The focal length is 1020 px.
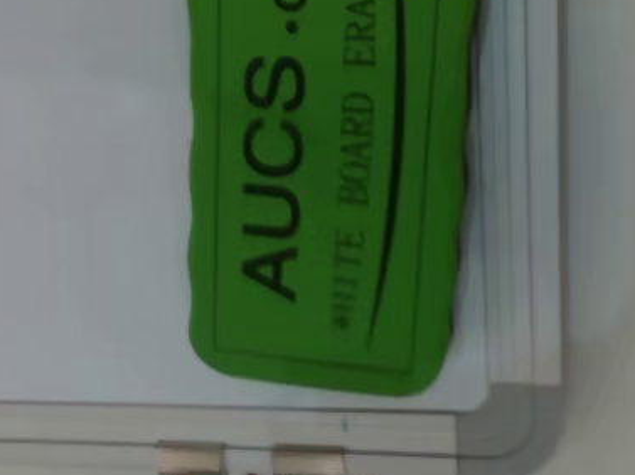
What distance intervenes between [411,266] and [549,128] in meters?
0.05

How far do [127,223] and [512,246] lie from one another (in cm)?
10.2

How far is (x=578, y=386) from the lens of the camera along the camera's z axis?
25.9cm

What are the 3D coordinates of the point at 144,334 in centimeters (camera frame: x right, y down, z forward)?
(-4.8, 2.7, 28.2)

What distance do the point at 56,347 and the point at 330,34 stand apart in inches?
4.80

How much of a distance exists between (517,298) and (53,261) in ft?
0.41

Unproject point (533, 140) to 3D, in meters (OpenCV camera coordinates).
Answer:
(0.052, -0.023, 0.247)

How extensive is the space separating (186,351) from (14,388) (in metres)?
0.05

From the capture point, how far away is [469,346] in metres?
0.26

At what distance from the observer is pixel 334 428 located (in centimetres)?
27.2

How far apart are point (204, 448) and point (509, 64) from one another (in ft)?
0.44

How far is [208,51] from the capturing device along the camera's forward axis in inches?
9.44

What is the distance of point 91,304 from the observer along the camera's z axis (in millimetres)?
284

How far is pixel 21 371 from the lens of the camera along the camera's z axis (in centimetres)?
29.3

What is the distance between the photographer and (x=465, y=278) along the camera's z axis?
0.838ft

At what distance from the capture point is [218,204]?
246mm

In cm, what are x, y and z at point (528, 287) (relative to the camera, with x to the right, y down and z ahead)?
(5.2, 1.2, 25.3)

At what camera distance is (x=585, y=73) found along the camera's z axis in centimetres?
24.4
